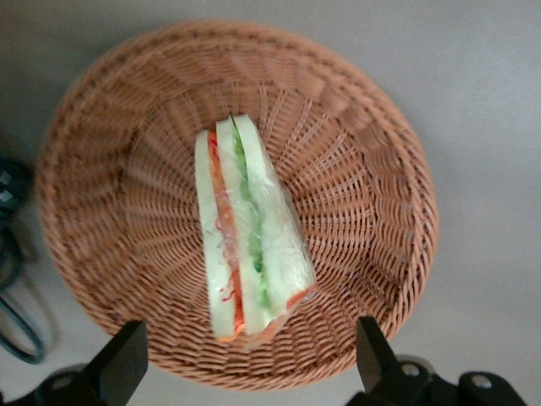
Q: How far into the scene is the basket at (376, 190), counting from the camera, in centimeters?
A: 28.7 cm
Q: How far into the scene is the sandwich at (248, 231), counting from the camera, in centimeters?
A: 21.5 cm
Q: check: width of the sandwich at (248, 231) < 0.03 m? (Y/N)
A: N
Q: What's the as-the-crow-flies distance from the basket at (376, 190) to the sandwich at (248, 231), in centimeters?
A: 11.7 cm
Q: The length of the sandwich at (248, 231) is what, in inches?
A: 6.0 in
